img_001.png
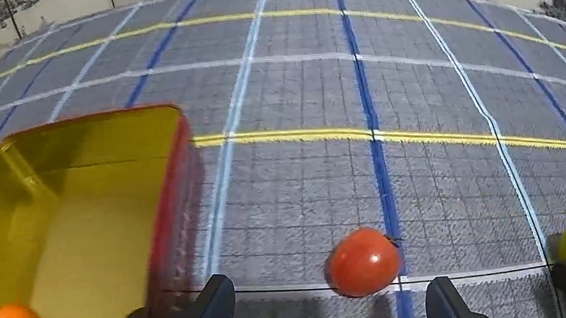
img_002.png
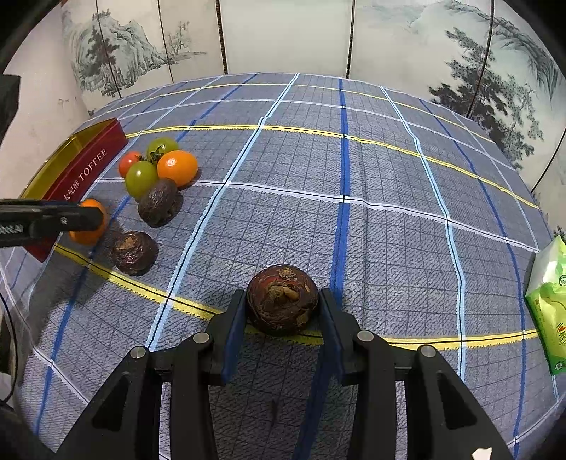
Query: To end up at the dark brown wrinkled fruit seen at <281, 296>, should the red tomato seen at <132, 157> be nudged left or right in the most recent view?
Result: right
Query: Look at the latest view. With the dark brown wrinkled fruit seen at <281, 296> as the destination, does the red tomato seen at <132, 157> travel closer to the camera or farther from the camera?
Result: closer
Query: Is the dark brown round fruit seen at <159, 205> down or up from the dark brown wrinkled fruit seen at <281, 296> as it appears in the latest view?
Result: up
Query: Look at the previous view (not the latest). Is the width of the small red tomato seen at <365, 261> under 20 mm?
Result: No.
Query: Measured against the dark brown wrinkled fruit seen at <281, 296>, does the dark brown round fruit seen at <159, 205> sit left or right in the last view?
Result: left
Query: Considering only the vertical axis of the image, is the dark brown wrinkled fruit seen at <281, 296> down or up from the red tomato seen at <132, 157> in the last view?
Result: down
